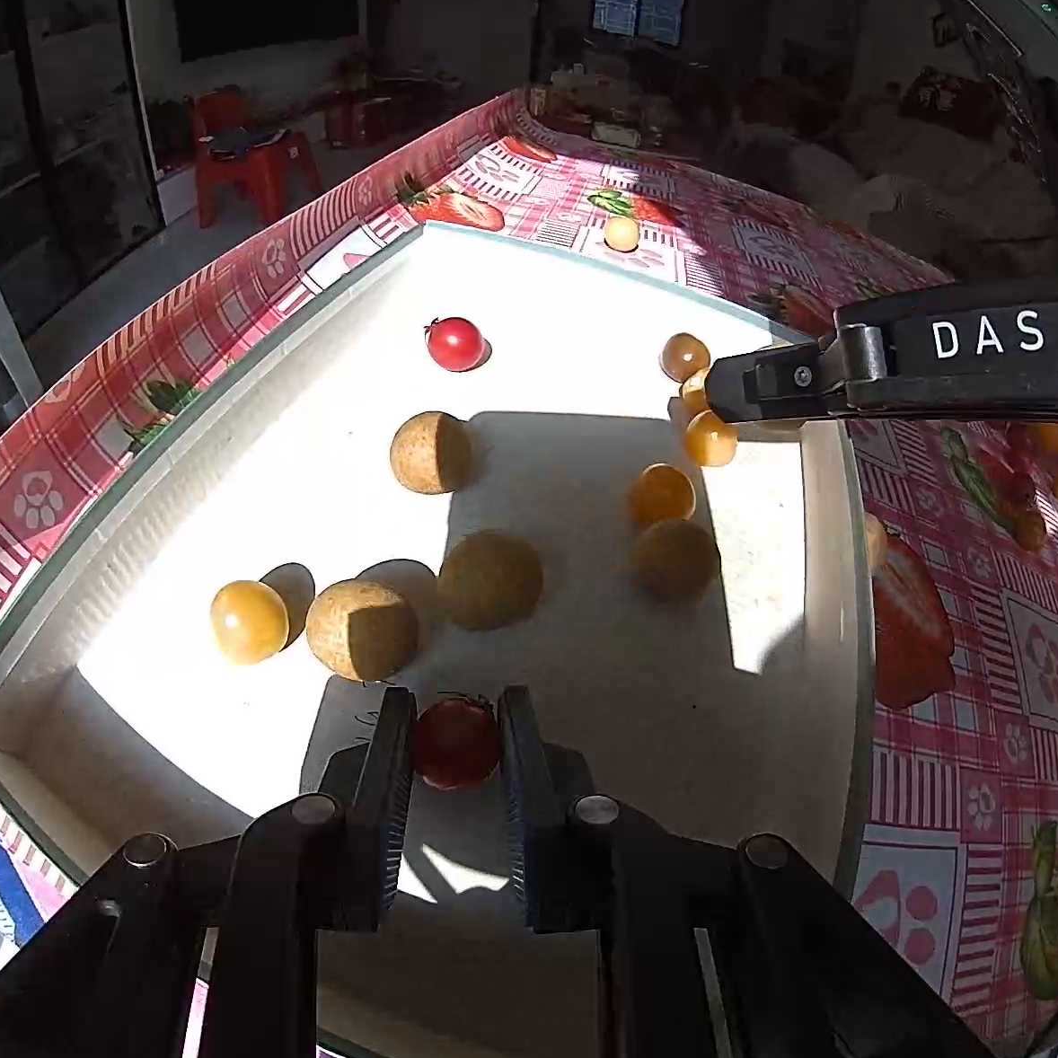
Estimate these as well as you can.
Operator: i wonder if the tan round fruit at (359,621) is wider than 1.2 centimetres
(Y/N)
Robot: Y
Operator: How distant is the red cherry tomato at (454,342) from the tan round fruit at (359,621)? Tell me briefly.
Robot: Roughly 12.8 centimetres.
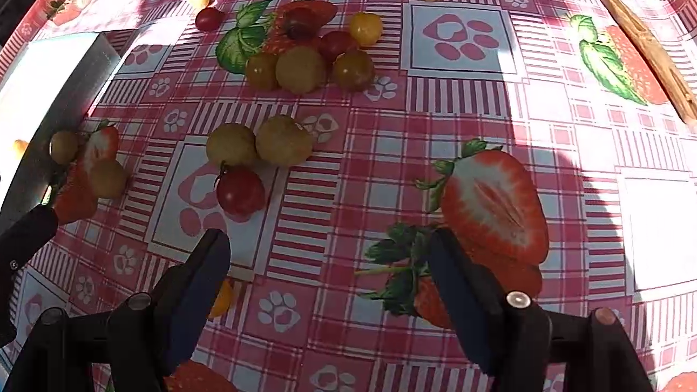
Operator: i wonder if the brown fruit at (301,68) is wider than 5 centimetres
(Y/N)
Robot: N
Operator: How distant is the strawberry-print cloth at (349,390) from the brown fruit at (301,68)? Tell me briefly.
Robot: Roughly 15.5 centimetres.
